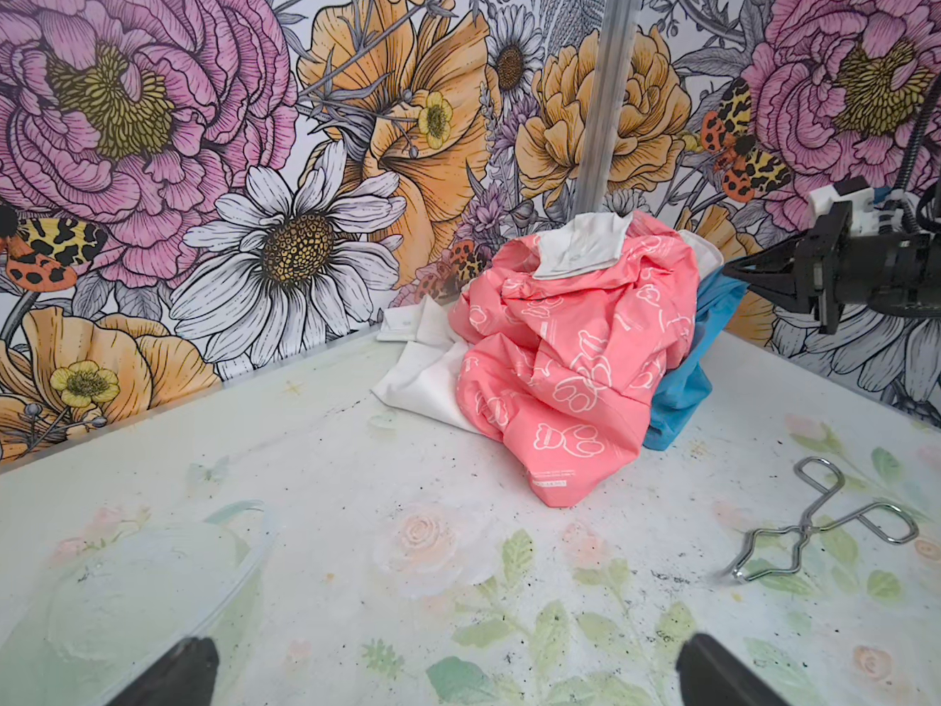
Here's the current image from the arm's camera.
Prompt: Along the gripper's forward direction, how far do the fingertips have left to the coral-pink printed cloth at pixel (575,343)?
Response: 374 millimetres ahead.

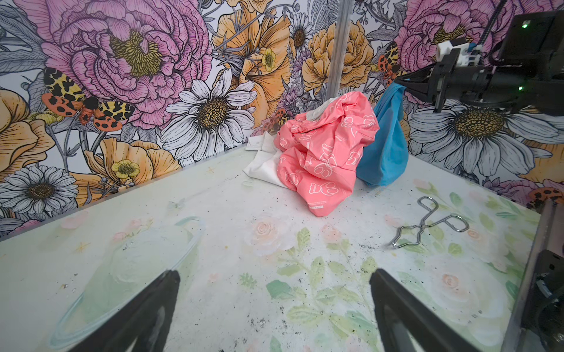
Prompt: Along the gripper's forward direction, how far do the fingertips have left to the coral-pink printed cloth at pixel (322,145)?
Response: 391 millimetres ahead.

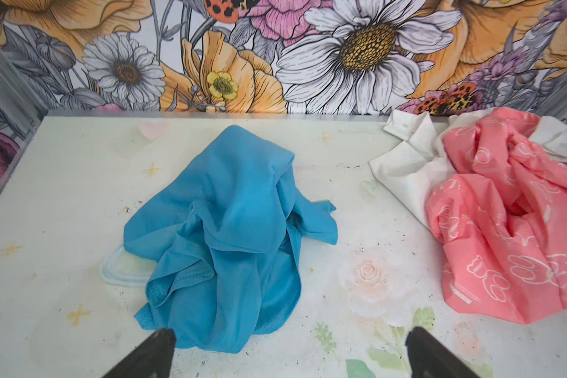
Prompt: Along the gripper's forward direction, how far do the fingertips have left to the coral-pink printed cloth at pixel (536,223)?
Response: 191 millimetres ahead.

